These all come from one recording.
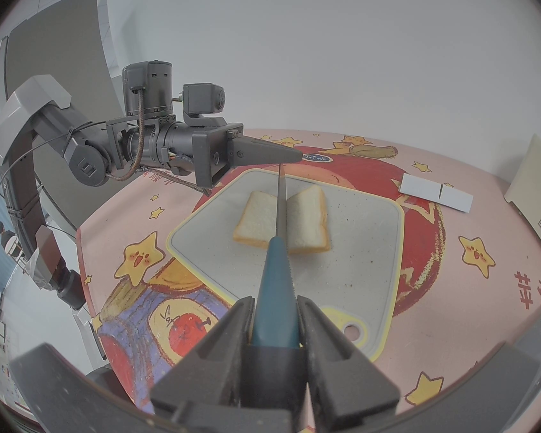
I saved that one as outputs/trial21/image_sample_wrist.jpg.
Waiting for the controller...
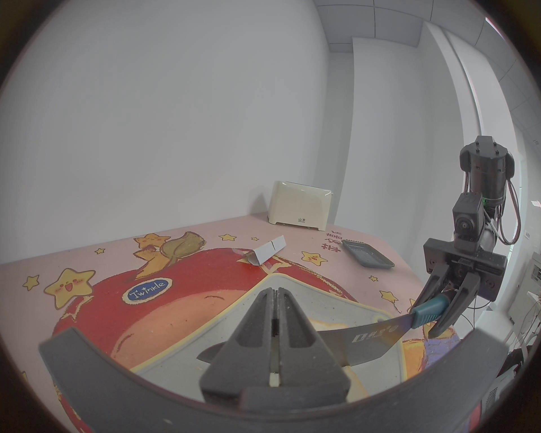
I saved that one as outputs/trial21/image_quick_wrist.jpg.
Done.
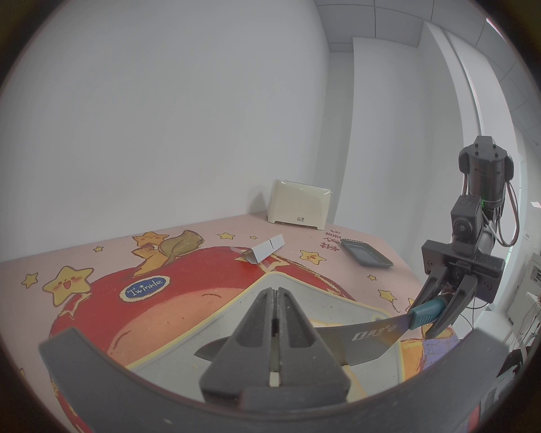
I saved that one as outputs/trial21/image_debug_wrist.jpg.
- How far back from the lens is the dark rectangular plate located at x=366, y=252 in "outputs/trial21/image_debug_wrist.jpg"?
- ~15.4 inches.
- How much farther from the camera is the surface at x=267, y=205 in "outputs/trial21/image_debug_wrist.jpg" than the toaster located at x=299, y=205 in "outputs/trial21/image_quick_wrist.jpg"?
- 7.2 inches.
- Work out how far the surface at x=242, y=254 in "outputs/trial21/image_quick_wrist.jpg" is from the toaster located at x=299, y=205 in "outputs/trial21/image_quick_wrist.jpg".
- ~12.7 inches.
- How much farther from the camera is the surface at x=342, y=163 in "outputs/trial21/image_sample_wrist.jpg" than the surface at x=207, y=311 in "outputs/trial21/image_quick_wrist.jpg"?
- 5.7 inches.
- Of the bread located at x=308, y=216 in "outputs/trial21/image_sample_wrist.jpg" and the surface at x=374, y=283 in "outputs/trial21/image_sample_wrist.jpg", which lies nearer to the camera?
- The surface at x=374, y=283 in "outputs/trial21/image_sample_wrist.jpg".
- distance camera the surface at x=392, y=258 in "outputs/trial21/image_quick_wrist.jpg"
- ~14.9 inches.
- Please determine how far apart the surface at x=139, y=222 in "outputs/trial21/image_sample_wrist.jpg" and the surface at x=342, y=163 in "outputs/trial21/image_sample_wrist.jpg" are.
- ~15.0 inches.
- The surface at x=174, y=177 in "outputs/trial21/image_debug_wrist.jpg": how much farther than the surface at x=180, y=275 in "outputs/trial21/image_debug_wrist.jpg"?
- ~4.6 inches.
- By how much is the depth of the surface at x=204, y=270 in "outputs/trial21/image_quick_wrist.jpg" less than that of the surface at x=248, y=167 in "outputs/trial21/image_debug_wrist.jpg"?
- 12.7 inches.
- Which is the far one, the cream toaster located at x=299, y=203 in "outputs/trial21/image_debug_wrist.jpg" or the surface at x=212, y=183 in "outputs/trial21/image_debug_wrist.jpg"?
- The cream toaster located at x=299, y=203 in "outputs/trial21/image_debug_wrist.jpg".
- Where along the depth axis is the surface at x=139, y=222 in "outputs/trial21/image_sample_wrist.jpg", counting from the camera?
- ~9.8 inches.
